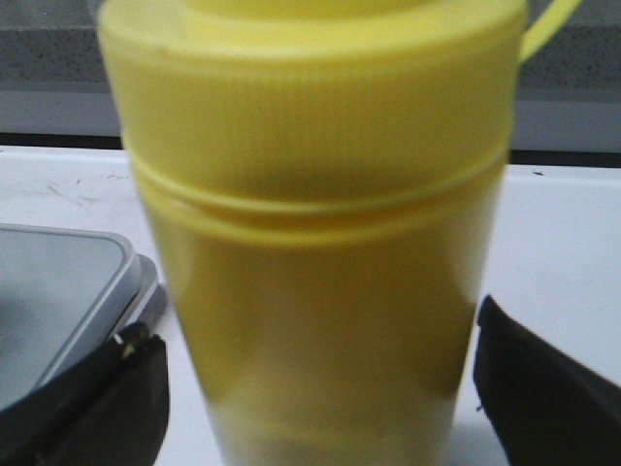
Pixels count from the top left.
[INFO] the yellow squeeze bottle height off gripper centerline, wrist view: 2.2 inches up
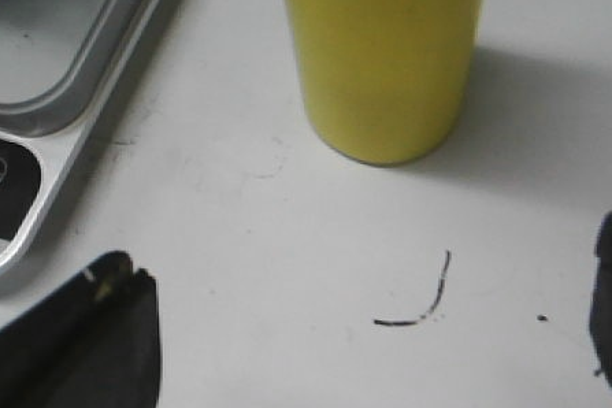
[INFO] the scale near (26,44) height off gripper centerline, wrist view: 0.3 inches up
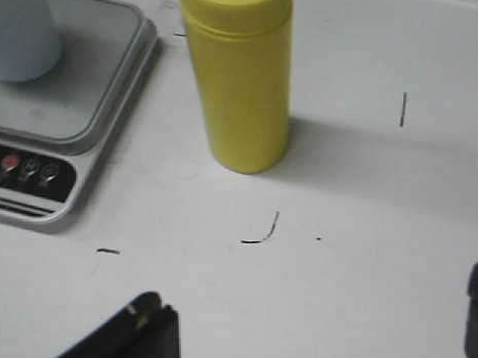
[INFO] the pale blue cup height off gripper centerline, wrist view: 1.7 inches up
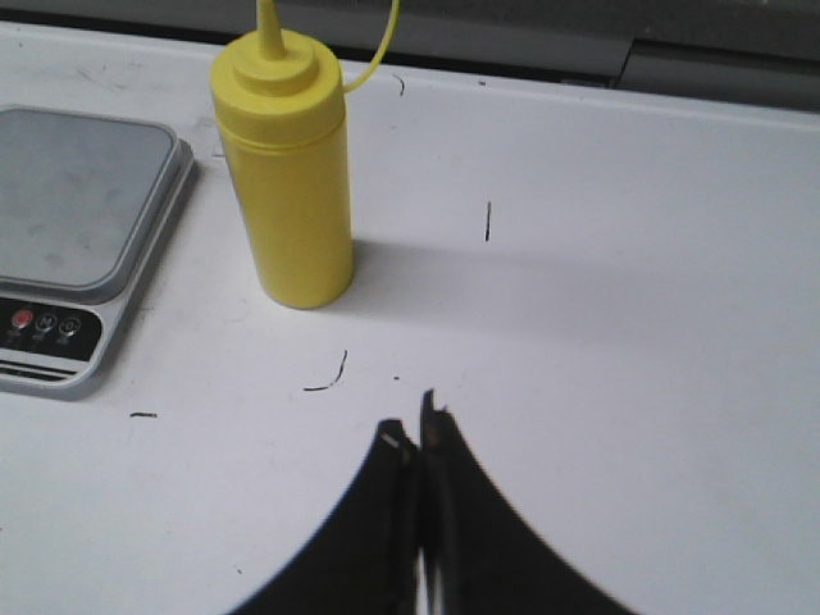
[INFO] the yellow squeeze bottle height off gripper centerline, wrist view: 2.2 inches up
